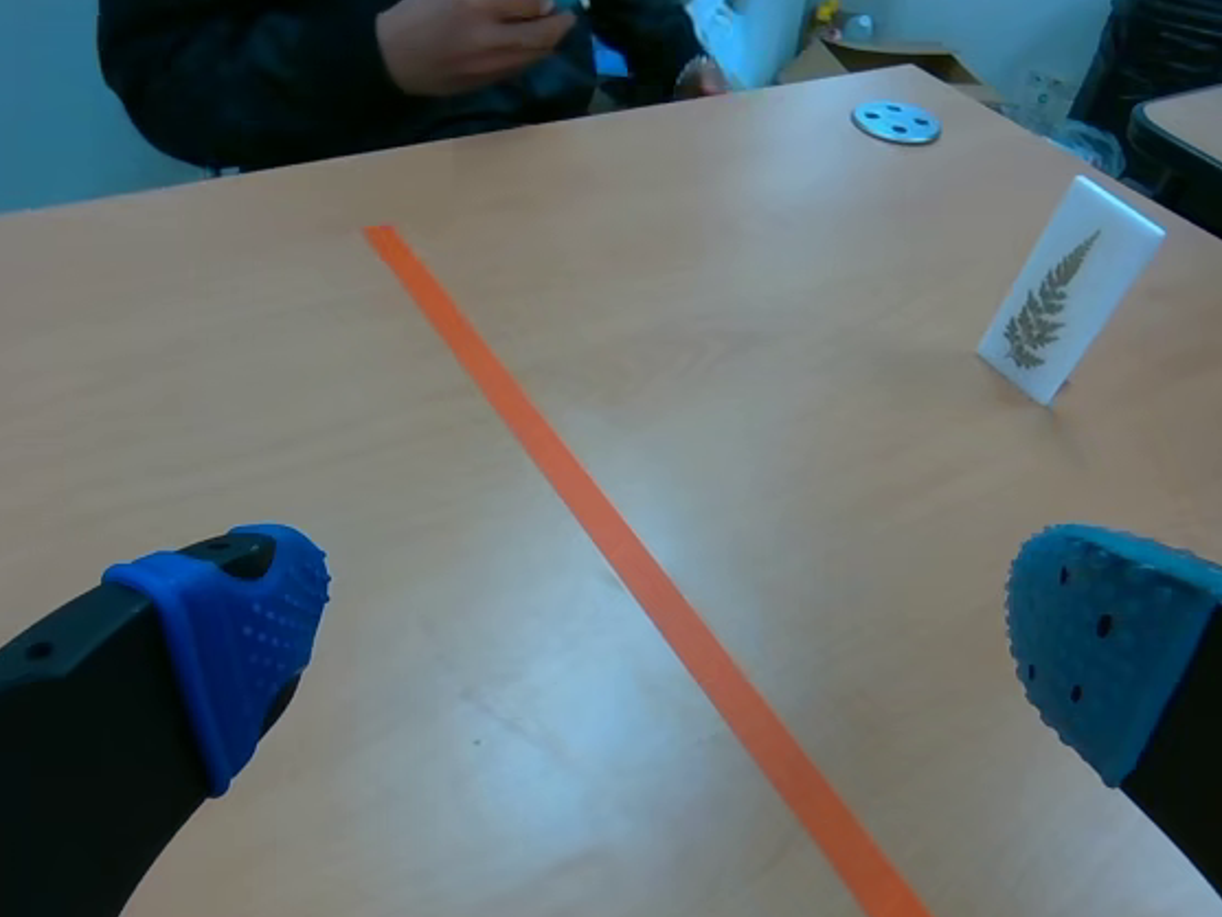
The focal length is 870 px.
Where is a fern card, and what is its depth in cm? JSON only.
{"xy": [1098, 244], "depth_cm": 44.8}
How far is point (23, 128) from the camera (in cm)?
87.3
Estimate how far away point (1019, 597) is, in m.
0.11
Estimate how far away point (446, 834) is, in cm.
30.5
